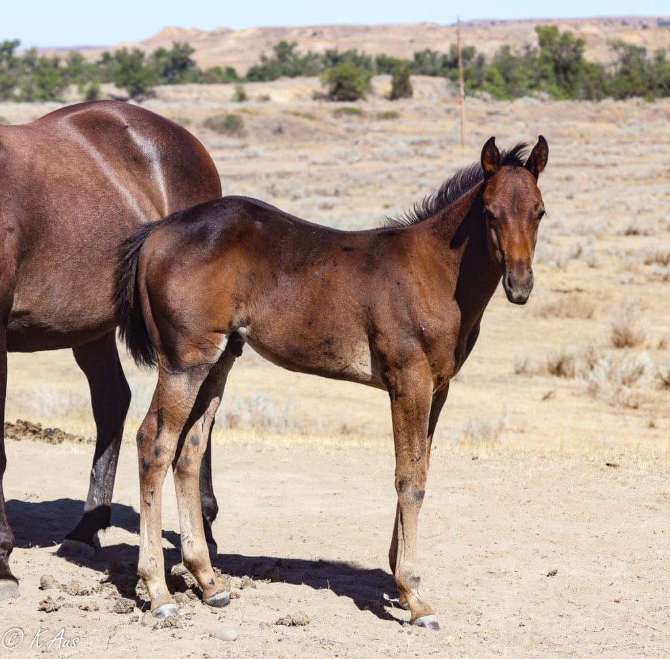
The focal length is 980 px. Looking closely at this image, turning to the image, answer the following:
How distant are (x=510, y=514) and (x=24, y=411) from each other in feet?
22.7

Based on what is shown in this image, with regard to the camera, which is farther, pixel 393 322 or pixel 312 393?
pixel 312 393

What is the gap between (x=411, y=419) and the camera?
5059 millimetres

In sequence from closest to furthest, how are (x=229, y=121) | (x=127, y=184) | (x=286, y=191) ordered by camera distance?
(x=127, y=184)
(x=286, y=191)
(x=229, y=121)

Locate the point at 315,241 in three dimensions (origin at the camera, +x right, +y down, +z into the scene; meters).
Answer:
(-0.10, -0.48, 5.32)

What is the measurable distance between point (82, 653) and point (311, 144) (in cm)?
4643

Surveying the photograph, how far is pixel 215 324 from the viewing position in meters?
5.16

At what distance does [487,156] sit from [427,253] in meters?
0.64

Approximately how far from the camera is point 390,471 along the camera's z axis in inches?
332

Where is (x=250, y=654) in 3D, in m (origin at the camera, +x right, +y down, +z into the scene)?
(-0.40, 1.56, 4.72)

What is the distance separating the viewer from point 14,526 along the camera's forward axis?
6.96 m

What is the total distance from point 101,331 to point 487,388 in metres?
8.12

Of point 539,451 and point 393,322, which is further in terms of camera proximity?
point 539,451

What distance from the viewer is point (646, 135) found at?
4878 cm

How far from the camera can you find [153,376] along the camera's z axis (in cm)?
1382

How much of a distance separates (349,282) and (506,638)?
2.02 meters

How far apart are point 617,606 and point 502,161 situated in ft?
8.54

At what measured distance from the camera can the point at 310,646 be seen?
4.84 metres

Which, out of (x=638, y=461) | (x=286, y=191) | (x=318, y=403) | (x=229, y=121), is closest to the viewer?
(x=638, y=461)

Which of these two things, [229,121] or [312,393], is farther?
[229,121]

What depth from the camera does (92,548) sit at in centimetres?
642

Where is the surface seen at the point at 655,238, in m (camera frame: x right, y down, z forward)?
(7.65, -2.16, 23.48)

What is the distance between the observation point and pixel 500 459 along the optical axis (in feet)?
28.7
